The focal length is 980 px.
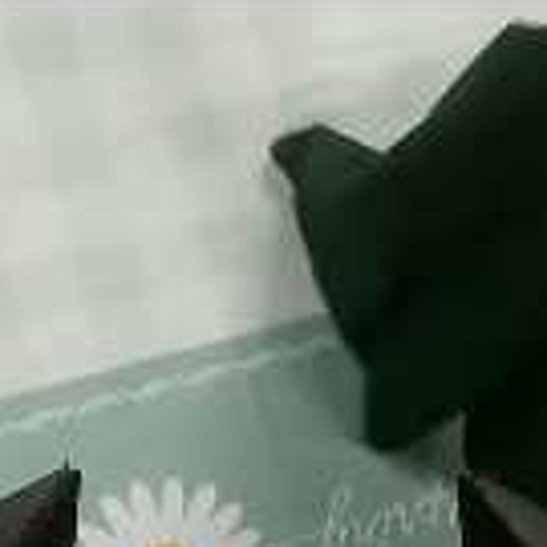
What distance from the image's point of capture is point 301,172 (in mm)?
594

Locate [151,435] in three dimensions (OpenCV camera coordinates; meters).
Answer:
(-0.072, 0.096, 0.574)

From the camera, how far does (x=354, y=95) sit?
662 mm

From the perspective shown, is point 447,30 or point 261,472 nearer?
point 261,472

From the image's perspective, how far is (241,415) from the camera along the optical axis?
587 mm

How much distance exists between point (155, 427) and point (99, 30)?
0.853ft

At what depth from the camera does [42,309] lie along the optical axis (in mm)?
584

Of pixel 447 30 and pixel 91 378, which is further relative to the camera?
pixel 447 30

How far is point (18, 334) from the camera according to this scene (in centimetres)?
57.7

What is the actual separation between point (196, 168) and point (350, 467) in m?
0.213

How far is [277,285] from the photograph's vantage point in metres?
0.615

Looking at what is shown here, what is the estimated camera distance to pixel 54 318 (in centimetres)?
58.4

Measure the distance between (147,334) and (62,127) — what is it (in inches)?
5.61

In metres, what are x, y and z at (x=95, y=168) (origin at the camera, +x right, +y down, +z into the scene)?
(-0.111, -0.066, 0.616)

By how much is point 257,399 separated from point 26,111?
0.756ft

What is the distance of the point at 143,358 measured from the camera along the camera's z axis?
587 mm

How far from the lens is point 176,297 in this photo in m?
0.601

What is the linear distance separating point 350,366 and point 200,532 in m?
0.139

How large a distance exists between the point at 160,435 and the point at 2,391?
0.314ft

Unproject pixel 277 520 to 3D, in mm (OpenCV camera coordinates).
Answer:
(2, 148, 573)
